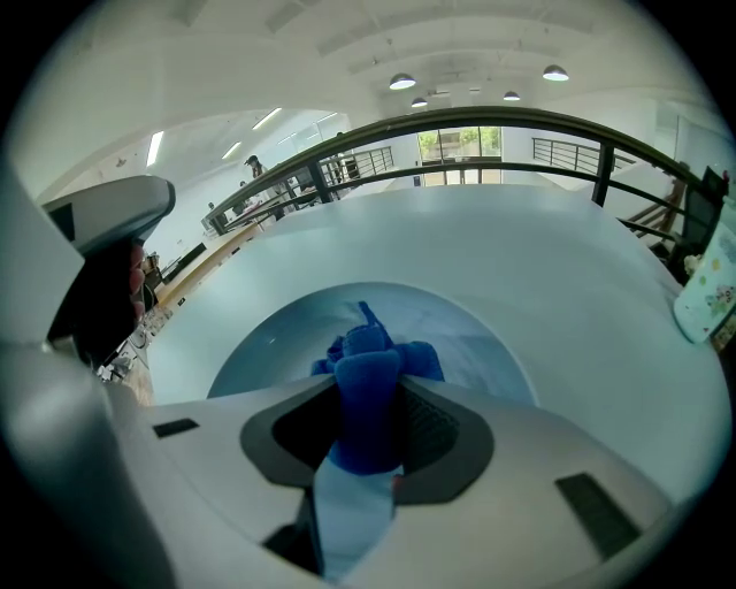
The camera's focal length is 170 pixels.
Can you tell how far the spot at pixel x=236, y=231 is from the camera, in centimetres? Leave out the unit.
108.7
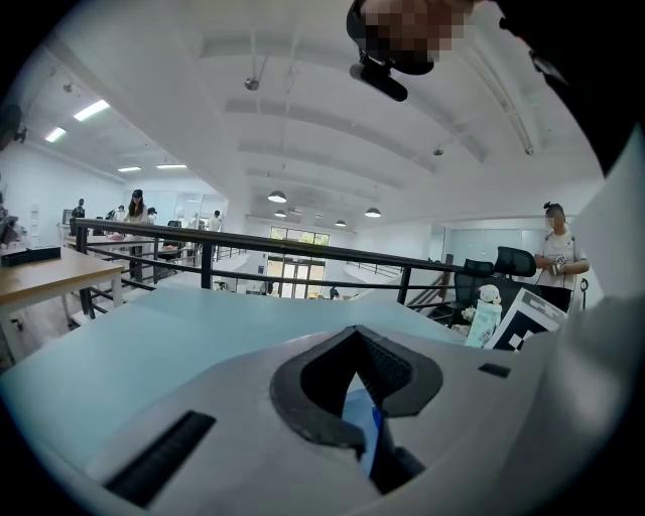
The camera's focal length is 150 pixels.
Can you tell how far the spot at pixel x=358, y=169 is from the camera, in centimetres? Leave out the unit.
453.8
